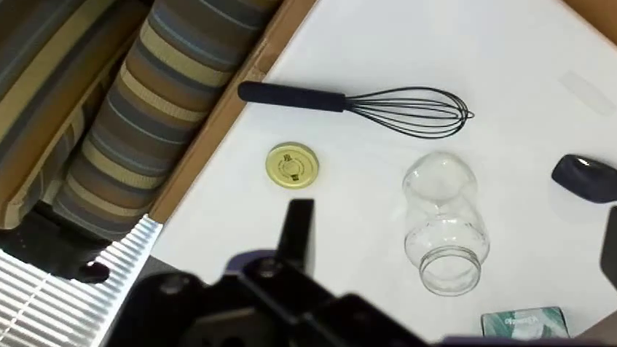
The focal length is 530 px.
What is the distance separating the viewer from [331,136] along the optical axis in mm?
655

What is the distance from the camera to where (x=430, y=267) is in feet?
1.716

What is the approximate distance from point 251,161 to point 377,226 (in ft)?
0.628

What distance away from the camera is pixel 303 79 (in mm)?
616

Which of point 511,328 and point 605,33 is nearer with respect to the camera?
point 605,33

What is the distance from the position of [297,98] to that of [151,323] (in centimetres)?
51.1

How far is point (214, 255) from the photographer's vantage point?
801 mm

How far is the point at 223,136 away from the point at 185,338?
61.9 cm

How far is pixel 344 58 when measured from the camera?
0.595m

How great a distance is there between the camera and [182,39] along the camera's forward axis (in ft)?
2.164

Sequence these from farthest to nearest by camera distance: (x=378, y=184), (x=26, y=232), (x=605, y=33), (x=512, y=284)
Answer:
1. (x=26, y=232)
2. (x=512, y=284)
3. (x=378, y=184)
4. (x=605, y=33)

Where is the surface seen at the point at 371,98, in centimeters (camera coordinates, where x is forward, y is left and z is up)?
(61.2, -7.4, 8.7)

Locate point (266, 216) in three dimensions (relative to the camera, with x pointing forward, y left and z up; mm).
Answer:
(745, 56, -58)

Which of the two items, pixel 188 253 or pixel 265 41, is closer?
pixel 265 41

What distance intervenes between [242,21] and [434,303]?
1.608 feet

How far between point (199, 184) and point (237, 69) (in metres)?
0.161

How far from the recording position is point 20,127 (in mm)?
698

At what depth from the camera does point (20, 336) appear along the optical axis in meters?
1.136

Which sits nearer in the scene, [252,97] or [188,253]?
[252,97]

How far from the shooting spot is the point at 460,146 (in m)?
0.637

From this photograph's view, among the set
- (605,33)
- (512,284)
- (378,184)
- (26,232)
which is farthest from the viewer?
(26,232)

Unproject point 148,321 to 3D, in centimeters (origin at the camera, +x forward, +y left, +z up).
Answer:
(10.0, 2.8, -2.7)

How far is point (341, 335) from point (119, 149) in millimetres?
731
